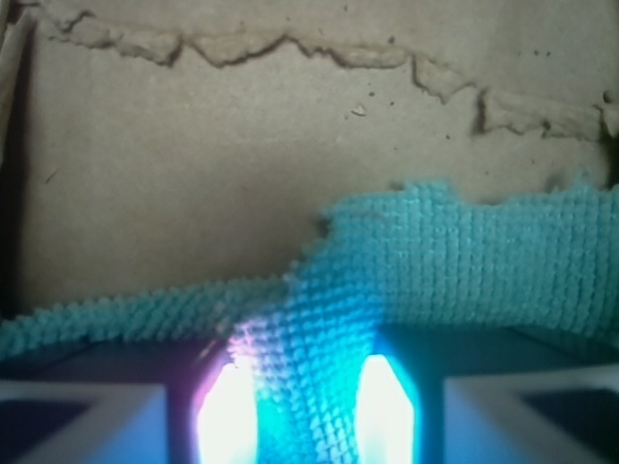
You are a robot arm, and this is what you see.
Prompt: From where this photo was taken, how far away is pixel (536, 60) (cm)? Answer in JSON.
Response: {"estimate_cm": 7}

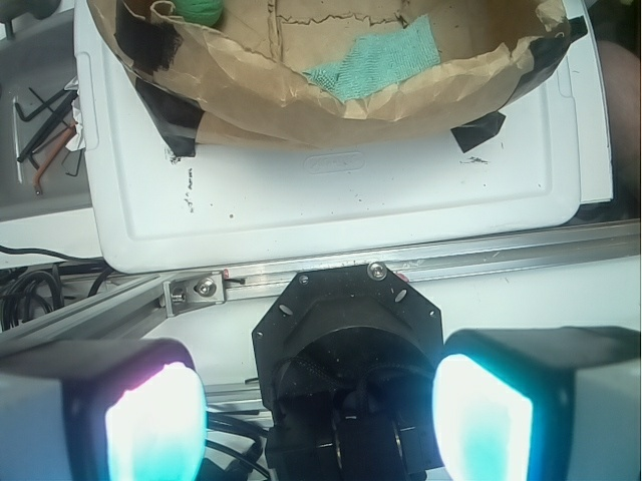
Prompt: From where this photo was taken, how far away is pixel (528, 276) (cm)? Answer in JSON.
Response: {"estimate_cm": 28}

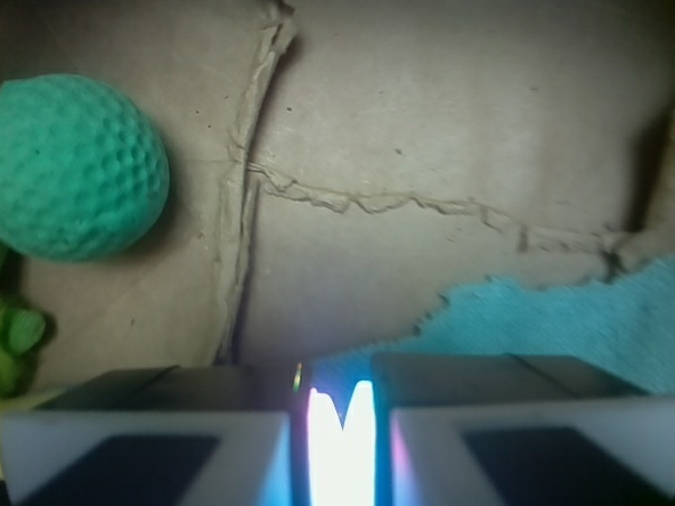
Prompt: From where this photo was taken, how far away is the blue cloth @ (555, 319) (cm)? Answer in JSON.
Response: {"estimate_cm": 12}

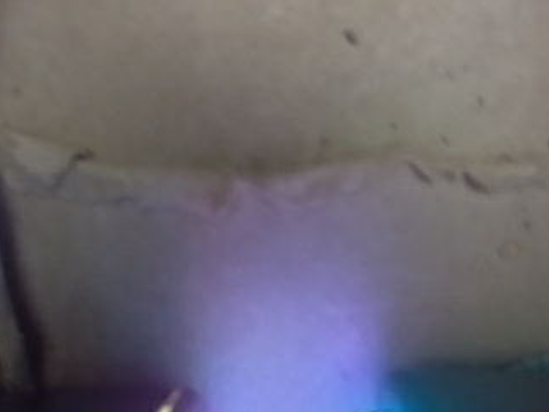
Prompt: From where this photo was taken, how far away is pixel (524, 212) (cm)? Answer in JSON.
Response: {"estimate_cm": 7}

